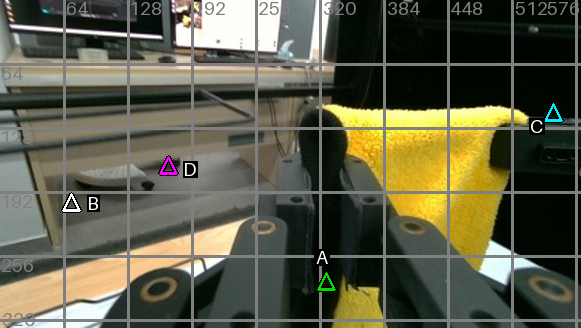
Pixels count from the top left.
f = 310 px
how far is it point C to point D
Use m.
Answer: 2.01m
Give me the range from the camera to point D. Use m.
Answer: 2.08m
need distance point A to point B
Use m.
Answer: 1.89m
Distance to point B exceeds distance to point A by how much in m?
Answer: 1.49m
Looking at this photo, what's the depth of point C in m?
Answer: 1.05m
